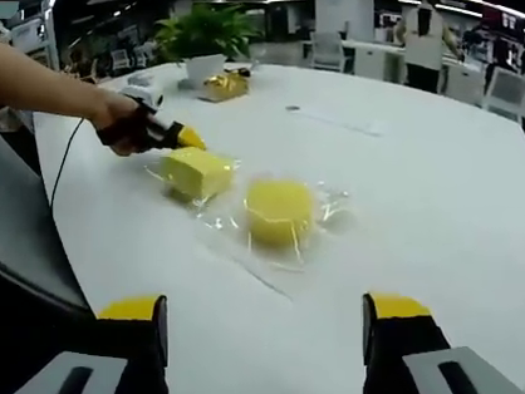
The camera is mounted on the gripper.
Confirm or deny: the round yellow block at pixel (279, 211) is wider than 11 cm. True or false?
false
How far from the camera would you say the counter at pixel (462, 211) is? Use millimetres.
300 mm or so.
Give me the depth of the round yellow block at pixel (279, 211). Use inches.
Somewhere near 10.9 in.
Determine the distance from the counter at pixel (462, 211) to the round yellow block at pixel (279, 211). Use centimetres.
Roughly 26.8 cm in a straight line.
